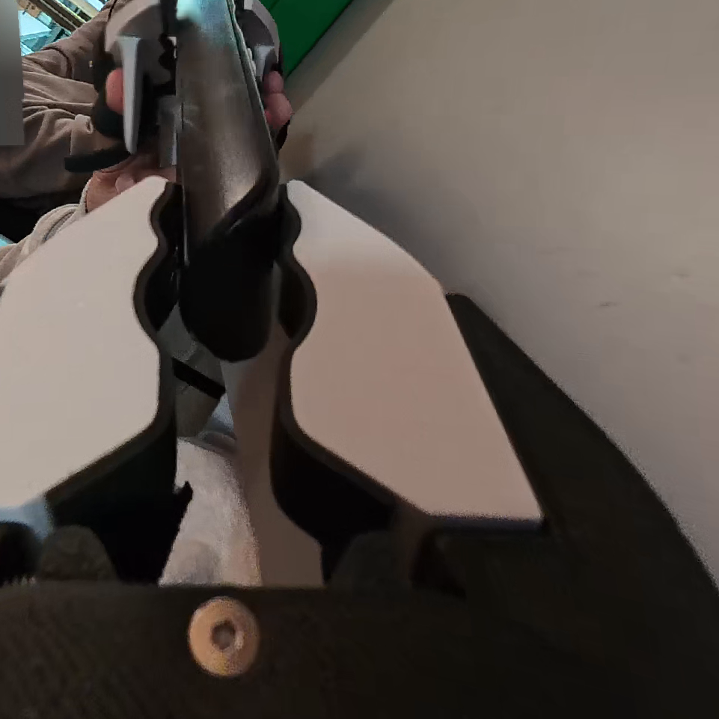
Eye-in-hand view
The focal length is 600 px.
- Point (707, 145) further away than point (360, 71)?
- no
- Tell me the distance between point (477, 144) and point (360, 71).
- About 171 mm, straight-line.
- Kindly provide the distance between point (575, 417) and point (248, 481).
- Around 180 mm.
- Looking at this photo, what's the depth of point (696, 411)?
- Depth: 147 mm.
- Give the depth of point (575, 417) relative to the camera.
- I'd estimate 87 mm.
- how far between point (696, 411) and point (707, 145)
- 74 mm
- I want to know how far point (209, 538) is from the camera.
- Roughly 278 mm.
